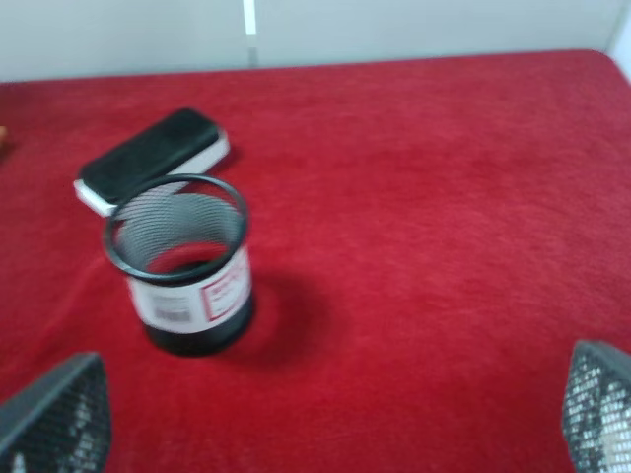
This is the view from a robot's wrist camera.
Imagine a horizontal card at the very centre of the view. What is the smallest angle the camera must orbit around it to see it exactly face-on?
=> around 41°
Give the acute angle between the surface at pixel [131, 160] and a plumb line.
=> around 90°
